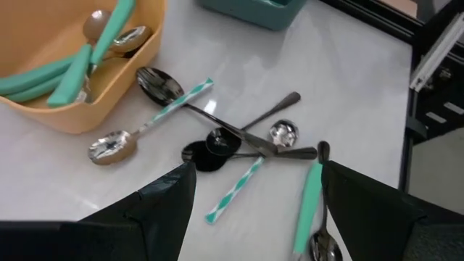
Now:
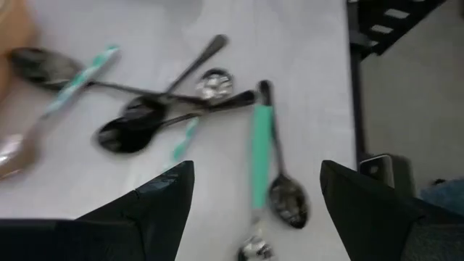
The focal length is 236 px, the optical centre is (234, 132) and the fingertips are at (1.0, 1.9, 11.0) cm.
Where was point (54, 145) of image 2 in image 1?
[147, 148]
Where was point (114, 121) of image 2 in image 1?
[197, 142]
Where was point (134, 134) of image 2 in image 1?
[209, 157]
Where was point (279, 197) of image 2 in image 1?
[318, 250]
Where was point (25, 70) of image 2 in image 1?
[143, 83]
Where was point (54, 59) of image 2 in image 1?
[166, 80]
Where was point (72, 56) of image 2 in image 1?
[178, 80]
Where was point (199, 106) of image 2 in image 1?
[266, 149]
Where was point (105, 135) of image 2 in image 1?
[186, 151]
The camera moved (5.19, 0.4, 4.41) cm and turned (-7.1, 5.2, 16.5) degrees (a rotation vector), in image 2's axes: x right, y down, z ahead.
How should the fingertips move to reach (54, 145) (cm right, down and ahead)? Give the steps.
Match in image 1: (147, 148)
Lens distortion: small
Without the rotation = (147, 148) rotated by (7.1, -5.2, -16.5) degrees = (127, 147)
Disparity in x = 127 - 54 = 73 px
Pixels from centre = 127 - 234 = -107 px
Depth = (focal length · move right - pixels from centre · move ahead) / disparity = (236 · 5.19 - (-107) · 4.41) / 73 = (1224.84 - (-471.87)) / 73 = 1696.71 / 73 = 23.2 cm
Right of the camera ≈ -17.9 cm
Down from the camera ≈ 1.3 cm
Offset = (right, down, depth) - fingertips = (-17.9, 1.3, 23.2) - (1.0, 1.9, 11.0) = (-18.9, -0.6, 12.2) cm
Between the fingers? no
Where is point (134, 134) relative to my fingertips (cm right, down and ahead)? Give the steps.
Match in image 1: (209, 157)
Lens distortion: small
Without the rotation = (209, 157) rotated by (7.1, -5.2, -16.5) degrees = (192, 137)
Disparity in x = 192 - 134 = 58 px
Pixels from centre = 192 - 234 = -42 px
Depth = (focal length · move right - pixels from centre · move ahead) / disparity = (236 · 5.19 - (-42) · 4.41) / 58 = (1224.84 - (-185.22)) / 58 = 1410.06 / 58 = 24.3 cm
Right of the camera = (x - centre x) · depth / focal length = (134 - 234) · 24.3 / 236 = -10.3 cm
Down from the camera = (y - centre y) · depth / focal length = (134 - 132) · 24.3 / 236 = 0.2 cm
Offset = (right, down, depth) - fingertips = (-10.3, 0.2, 24.3) - (1.0, 1.9, 11.0) = (-11.3, -1.7, 13.3) cm
Between the fingers? no
